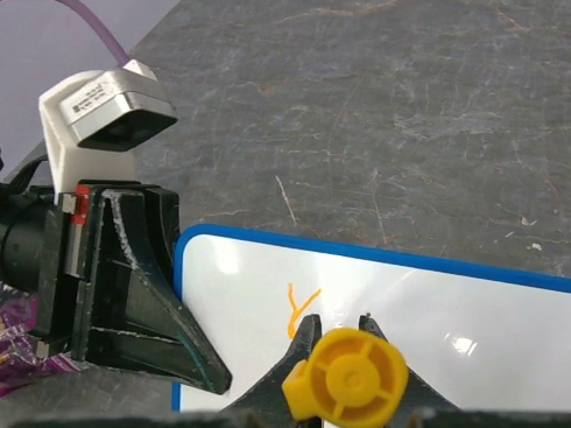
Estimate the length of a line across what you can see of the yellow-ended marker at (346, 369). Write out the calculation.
Real size ~ 1.6 cm
Opposite edges: (336, 424), (355, 329)
Size in pixels = sqrt((355 - 336)**2 + (424 - 329)**2) = 97 px
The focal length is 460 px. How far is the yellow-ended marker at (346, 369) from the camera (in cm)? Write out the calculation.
Depth = focal length * real size / size in pixels = 460 * 1.6 / 97 = 7.6 cm
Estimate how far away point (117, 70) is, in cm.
22.9
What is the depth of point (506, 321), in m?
0.205
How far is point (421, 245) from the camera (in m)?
0.388
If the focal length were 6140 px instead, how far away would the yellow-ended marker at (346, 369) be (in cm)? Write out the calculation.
Depth = focal length * real size / size in pixels = 6140 * 1.6 / 97 = 101.3 cm
